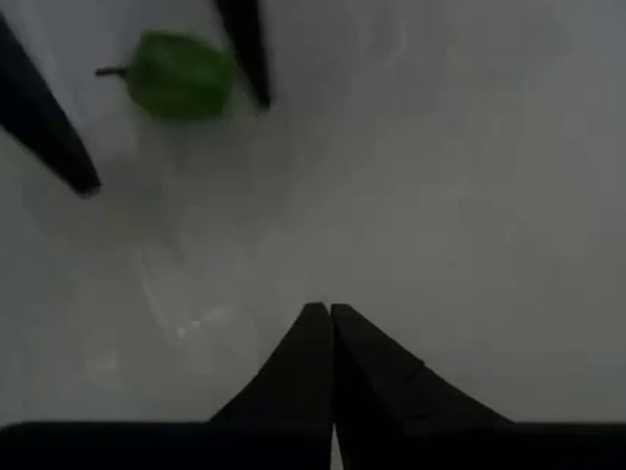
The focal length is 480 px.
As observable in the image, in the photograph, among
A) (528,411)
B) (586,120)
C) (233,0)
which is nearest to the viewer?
(233,0)

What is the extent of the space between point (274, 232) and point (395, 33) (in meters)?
0.089

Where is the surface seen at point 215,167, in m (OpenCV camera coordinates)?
(-0.035, -0.024, 0.170)

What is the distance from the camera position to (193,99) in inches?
6.49

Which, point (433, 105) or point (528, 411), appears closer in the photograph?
point (528, 411)

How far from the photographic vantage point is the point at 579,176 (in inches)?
6.76

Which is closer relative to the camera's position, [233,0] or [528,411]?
[233,0]

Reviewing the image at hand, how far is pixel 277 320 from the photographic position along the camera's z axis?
0.159 metres

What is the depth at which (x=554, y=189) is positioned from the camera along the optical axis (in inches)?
6.71

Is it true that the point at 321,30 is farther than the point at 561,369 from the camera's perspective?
Yes

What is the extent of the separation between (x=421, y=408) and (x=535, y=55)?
164 millimetres

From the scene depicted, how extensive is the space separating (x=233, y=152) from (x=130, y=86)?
0.143 ft

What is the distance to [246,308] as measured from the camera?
0.160 metres

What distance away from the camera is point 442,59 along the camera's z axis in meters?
0.181

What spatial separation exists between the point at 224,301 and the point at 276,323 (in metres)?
0.019

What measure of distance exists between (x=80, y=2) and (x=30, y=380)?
145 mm

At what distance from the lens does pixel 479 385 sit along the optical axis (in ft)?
0.511

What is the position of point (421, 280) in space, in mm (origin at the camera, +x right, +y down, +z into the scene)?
(36, 15, 163)

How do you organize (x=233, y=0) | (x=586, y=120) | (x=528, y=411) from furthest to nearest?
(x=586, y=120) → (x=528, y=411) → (x=233, y=0)

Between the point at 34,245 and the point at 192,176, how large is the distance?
0.061 metres

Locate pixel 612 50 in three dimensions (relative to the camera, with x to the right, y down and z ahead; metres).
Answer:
(0.109, -0.068, 0.182)

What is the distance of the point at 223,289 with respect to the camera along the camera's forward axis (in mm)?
161

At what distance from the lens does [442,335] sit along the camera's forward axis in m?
0.159
